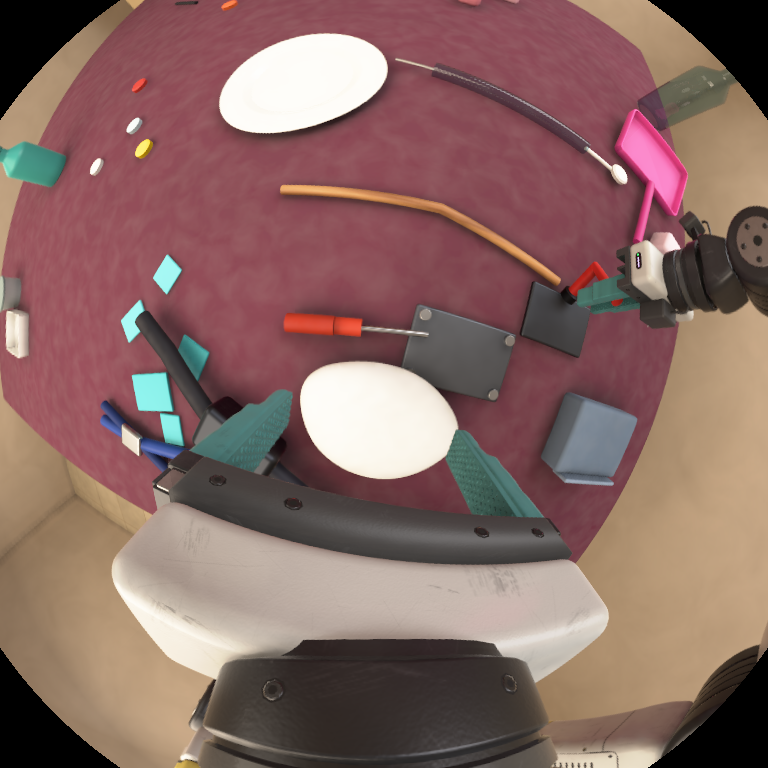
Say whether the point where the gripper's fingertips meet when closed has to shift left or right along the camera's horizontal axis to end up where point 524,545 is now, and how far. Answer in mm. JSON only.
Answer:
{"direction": "right", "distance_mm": 47}

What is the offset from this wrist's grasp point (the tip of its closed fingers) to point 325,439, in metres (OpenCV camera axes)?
(-0.067, 0.041, 0.164)

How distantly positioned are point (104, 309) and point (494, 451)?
791 mm

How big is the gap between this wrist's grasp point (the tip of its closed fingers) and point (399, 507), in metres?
0.11

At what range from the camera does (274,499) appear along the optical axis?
61mm

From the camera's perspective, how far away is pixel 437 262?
0.36 meters

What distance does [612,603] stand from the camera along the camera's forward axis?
2.733 feet

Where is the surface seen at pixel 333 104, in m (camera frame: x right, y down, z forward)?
(-0.079, -0.435, 0.277)

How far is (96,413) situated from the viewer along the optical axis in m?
0.39

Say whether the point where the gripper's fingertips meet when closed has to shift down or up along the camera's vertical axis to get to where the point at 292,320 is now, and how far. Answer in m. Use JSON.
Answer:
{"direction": "up", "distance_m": 0.111}

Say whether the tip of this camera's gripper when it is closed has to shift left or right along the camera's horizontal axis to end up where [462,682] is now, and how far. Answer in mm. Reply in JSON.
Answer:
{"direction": "right", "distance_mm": 18}

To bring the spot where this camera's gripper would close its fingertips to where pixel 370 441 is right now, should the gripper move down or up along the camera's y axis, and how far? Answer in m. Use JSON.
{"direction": "down", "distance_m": 0.041}

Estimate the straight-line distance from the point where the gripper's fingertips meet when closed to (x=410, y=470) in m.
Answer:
0.20

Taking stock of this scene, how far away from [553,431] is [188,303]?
2.113ft

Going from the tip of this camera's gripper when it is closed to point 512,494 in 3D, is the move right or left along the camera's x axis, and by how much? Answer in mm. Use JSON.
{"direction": "right", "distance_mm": 65}

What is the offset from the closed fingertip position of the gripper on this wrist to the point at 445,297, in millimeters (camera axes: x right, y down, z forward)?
(94, -151, 193)

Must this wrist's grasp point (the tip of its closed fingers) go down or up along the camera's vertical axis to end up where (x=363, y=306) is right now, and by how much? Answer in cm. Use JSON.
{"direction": "up", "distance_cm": 13.6}

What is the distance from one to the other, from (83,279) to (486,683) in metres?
0.78

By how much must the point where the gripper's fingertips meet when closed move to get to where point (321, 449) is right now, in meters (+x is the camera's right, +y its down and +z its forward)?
(-0.075, 0.058, 0.177)

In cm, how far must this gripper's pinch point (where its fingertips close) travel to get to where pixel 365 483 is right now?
29.2
